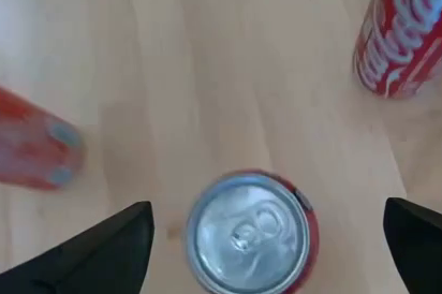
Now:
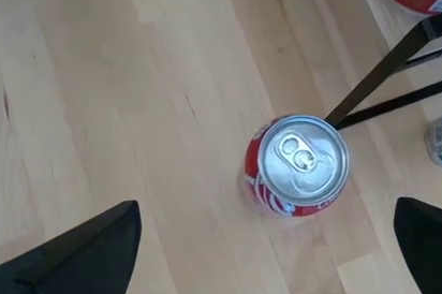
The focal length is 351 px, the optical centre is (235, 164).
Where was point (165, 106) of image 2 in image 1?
out of view
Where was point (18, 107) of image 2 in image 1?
out of view
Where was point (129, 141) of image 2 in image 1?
[240, 17]
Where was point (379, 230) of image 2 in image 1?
out of view
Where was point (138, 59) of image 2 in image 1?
out of view
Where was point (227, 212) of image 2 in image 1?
[338, 93]
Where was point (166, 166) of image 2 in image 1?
[276, 43]
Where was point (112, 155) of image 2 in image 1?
[222, 29]
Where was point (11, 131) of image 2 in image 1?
[131, 5]
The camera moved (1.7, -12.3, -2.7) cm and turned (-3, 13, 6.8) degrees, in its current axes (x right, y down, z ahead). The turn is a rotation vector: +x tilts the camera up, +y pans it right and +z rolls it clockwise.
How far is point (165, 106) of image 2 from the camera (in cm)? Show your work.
In image 1: out of view, so can't triangulate
Depth by eye ≈ 33.5 cm
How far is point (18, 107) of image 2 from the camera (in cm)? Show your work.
In image 1: out of view, so can't triangulate
Depth by eye ≈ 32.8 cm
